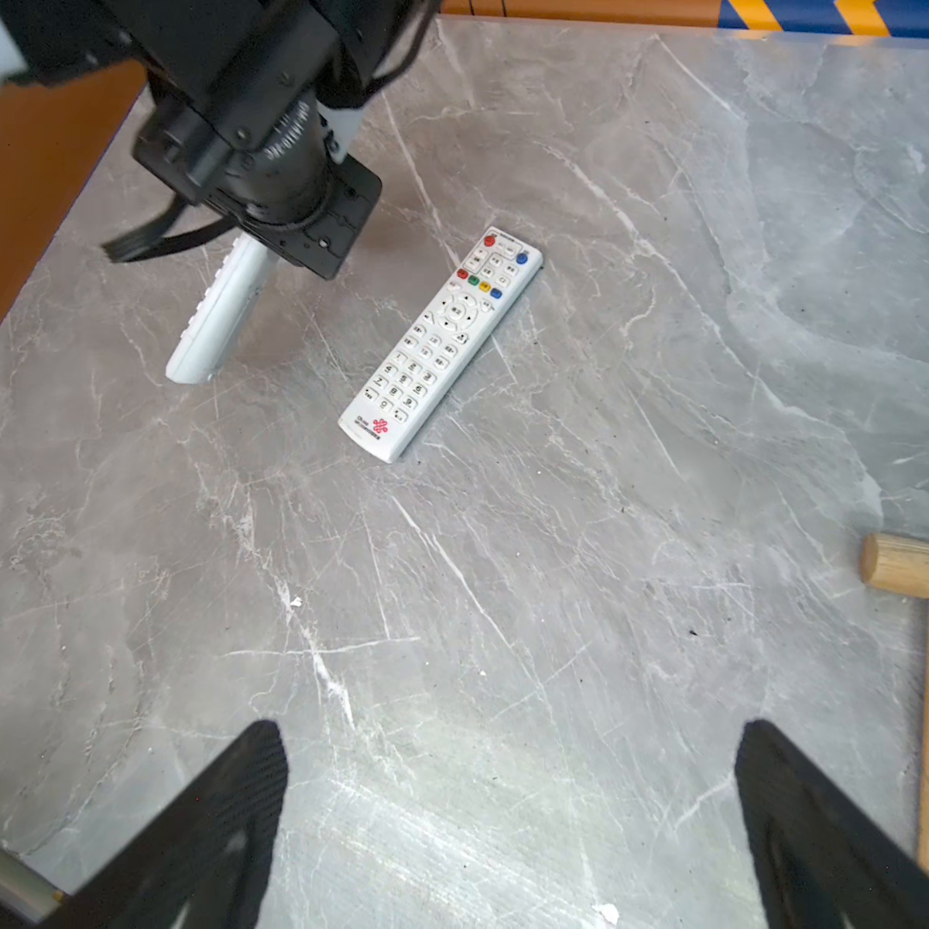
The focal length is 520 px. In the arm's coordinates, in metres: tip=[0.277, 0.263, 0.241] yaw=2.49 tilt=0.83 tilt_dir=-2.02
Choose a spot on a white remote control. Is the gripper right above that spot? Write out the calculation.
White remote control: at (383, 417)
Where the gripper would land: (593, 677)
Offset right in the image ~ -0.133 m
Offset up in the image ~ 0.154 m
Image right, in the arm's axes = (cos(yaw), sin(yaw)) = (cos(2.49), sin(2.49)) = (-0.795, 0.606)
Image up, in the arm's axes = (-sin(yaw), cos(yaw)) = (-0.606, -0.795)
Move = offset right * image right + offset up * image up = -0.133 * (-0.795, 0.606) + 0.154 * (-0.606, -0.795) = (0.012, -0.203) m
New position = tip + move = (0.277, 0.263) + (0.012, -0.203) = (0.289, 0.060) m
Distance to move = sqrt(0.012**2 + (-0.203)**2) = 0.203 m
Lined up (within 0.02 m)? 0.203 >= 0.02, so no
